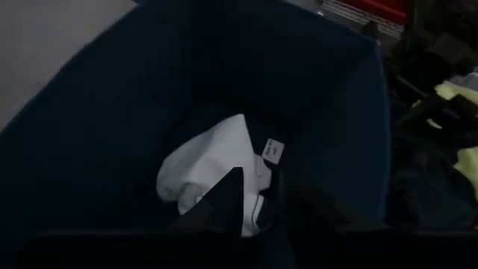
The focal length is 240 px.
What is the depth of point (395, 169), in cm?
41.0
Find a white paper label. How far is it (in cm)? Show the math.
Pixel: (274, 146)
Opposite edges: (269, 161), (277, 141)
Span in the image = √((277 − 269)² + (161 − 141)²) = 22 px
True span ≈ 4.4 cm
Depth = focal length × true span / span in the image = 240 × 4.4 / 22 = 48.0 cm
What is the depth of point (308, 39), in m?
0.329
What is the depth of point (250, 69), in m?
0.410
